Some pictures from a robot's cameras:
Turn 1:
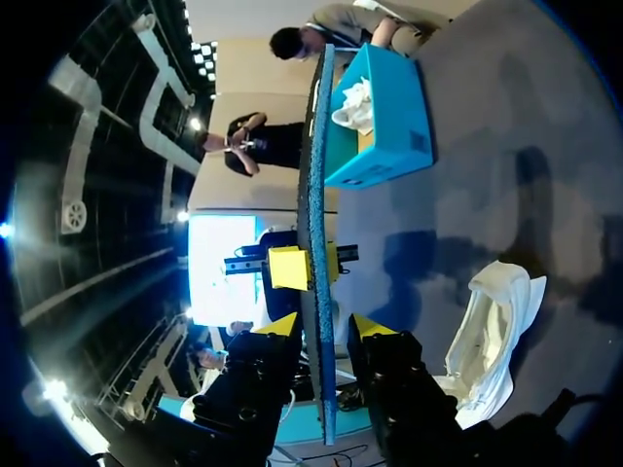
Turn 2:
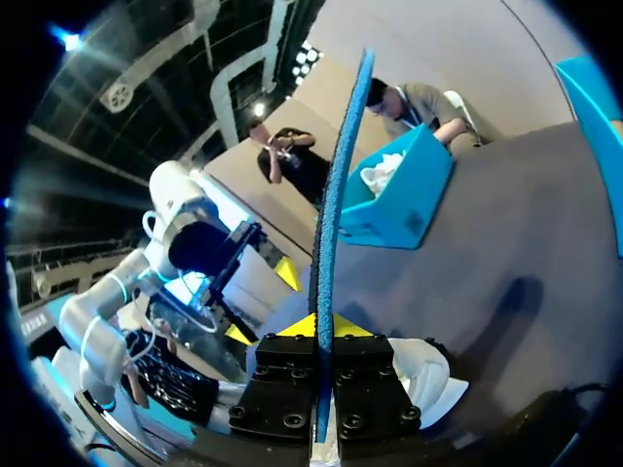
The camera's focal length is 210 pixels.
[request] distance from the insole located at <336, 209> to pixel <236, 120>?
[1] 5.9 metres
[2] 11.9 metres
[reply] 1
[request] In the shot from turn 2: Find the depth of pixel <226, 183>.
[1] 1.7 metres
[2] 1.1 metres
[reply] 1
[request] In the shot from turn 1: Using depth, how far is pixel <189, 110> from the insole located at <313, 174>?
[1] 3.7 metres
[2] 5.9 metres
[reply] 2
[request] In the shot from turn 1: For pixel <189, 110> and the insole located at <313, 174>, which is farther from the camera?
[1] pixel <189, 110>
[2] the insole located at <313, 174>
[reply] 1
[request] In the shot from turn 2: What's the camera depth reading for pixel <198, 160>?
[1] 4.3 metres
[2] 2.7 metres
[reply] 1
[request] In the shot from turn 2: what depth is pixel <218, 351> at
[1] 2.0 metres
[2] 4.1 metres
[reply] 1
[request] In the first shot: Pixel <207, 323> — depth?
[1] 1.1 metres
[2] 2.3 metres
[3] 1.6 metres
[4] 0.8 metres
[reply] 3
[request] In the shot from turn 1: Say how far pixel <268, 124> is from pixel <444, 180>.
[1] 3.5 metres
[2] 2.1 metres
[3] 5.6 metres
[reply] 2
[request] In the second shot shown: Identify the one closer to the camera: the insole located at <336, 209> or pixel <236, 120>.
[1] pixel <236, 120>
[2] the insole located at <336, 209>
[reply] 2
